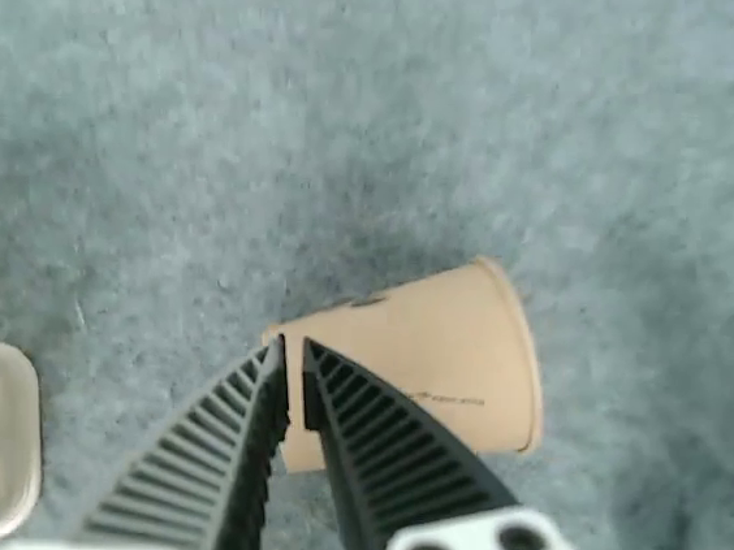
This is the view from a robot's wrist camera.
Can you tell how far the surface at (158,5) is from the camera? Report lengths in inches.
11.2 in
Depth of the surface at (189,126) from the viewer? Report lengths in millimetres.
269 mm
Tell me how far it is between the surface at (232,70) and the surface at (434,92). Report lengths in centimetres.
9.8 cm
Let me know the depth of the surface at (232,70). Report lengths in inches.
11.0 in
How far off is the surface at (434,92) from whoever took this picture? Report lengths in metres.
0.292 m
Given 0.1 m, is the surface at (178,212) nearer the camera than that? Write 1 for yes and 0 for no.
0
